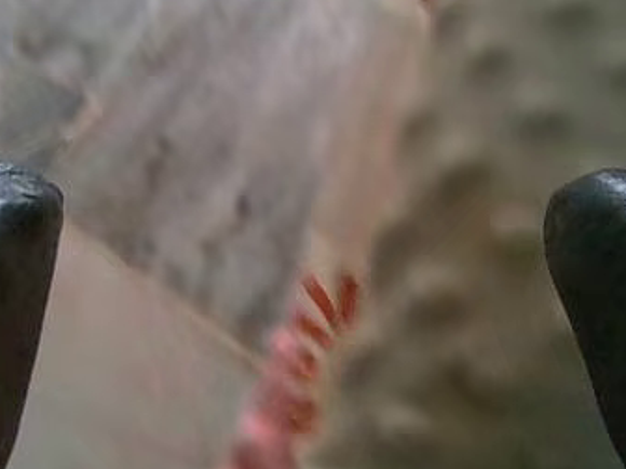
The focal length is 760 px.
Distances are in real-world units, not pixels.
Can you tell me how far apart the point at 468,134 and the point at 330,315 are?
0.140 ft

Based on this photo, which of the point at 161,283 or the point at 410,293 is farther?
the point at 161,283

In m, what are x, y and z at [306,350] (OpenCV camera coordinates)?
(-0.001, 0.023, 0.154)

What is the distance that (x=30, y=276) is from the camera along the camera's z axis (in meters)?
0.085

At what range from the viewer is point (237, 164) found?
61.4 centimetres

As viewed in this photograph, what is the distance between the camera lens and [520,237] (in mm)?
131

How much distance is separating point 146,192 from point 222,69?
0.132 m

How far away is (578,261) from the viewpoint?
0.317ft

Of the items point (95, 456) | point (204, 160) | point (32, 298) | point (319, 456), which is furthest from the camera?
point (204, 160)

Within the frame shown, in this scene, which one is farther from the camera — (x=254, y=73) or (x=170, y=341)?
(x=254, y=73)

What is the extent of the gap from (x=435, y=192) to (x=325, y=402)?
0.042 m

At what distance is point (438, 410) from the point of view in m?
0.124

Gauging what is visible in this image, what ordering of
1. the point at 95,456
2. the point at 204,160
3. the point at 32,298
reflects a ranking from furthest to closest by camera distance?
the point at 204,160
the point at 95,456
the point at 32,298

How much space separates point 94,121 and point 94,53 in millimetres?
73

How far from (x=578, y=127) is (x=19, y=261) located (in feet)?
0.327

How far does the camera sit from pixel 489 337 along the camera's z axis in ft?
0.413

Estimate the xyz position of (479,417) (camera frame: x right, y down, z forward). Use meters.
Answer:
(0.025, 0.028, 0.122)

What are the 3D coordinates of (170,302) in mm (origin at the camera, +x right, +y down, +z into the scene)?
(-106, 50, 567)

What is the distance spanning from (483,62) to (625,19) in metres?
0.027

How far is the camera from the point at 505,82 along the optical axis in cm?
14.5

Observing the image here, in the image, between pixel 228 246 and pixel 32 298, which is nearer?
pixel 32 298

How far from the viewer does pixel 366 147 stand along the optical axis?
6.21 inches

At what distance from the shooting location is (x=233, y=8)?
67.7cm
